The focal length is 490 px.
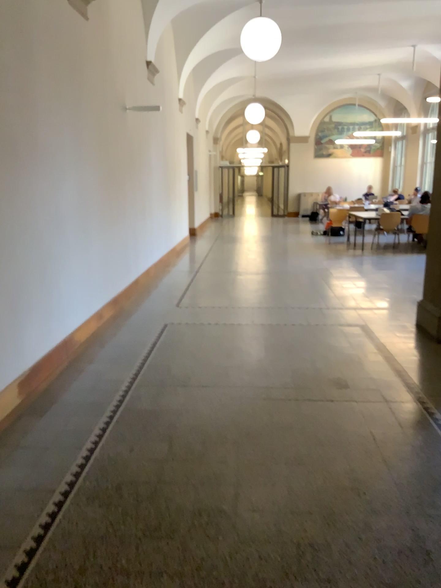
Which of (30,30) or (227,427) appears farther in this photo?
(30,30)

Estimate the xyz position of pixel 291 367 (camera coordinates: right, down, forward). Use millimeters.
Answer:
(594, 658, 4074)

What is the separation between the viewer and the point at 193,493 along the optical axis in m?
2.43

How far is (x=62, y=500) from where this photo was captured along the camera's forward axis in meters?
2.36

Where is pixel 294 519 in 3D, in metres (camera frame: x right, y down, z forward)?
(0.34, 1.05, 2.23)

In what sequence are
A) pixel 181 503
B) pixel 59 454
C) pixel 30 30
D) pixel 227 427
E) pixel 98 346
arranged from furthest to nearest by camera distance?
1. pixel 98 346
2. pixel 30 30
3. pixel 227 427
4. pixel 59 454
5. pixel 181 503

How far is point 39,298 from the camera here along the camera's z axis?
11.9 ft

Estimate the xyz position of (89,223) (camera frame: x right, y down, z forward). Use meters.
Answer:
(-1.25, -0.62, 4.76)

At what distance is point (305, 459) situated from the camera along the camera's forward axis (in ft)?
8.94

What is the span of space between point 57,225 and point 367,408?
271 centimetres

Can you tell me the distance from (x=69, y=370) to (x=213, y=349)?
127cm

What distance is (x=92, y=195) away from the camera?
4816 millimetres

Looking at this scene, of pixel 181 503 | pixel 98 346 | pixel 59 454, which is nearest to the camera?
pixel 181 503

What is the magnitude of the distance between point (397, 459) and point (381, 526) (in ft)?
1.97

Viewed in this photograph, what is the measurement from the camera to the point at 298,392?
3592mm

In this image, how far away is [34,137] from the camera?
3.53 m

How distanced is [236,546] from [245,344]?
2625mm

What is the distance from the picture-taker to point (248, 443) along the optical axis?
114 inches

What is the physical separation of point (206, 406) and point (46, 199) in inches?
76.5

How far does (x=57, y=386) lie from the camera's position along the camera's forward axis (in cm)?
372

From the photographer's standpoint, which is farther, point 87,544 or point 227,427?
point 227,427

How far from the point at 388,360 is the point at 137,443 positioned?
2.32 metres

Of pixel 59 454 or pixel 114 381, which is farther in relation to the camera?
pixel 114 381
